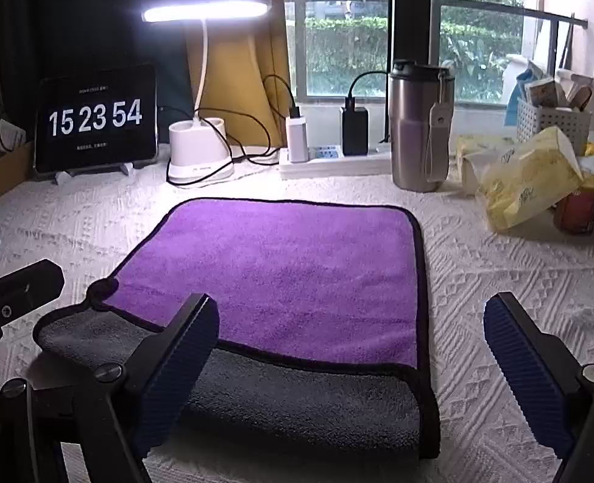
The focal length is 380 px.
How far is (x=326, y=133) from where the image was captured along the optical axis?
60.3cm

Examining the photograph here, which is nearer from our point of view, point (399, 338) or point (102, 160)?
point (399, 338)

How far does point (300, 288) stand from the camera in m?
0.324

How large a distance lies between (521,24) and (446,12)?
0.555 meters

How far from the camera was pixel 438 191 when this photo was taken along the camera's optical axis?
47.5 cm

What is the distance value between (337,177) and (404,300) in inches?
10.93

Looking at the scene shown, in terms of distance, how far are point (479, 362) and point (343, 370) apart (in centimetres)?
9.7

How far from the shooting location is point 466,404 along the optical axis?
0.683 feet

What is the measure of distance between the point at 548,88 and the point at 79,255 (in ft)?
2.122

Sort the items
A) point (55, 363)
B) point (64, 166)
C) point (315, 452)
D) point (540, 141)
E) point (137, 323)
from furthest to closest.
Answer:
point (64, 166) > point (540, 141) > point (137, 323) > point (55, 363) > point (315, 452)

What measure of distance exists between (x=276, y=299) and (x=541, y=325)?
0.218m

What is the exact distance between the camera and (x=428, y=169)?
0.452 meters

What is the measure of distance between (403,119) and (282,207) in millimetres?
187

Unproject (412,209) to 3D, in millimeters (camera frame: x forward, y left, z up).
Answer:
(440, -140, 38)

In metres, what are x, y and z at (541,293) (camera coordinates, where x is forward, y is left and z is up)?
(0.279, -0.211, -0.053)

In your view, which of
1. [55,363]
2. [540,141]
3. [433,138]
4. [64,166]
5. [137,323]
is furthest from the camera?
[64,166]

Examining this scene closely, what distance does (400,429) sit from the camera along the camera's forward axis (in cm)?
18.0

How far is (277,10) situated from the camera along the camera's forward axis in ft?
1.594

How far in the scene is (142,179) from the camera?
560mm

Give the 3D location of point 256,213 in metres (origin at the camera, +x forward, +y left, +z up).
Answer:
(0.446, 0.048, 0.032)

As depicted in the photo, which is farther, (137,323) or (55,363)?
(137,323)

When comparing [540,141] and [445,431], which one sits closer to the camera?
[445,431]

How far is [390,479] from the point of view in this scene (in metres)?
0.176
